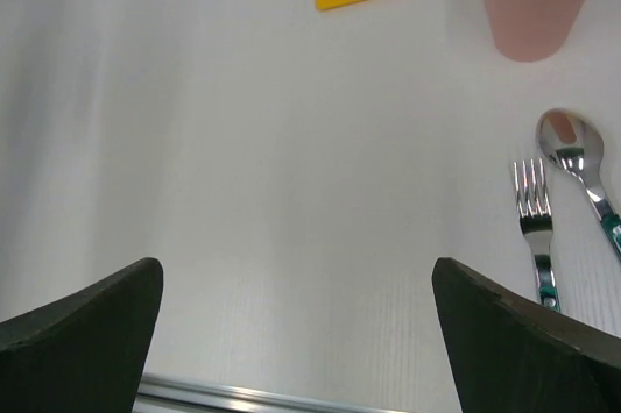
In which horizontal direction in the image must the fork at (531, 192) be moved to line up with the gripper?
left
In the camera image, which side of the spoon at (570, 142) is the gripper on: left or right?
left
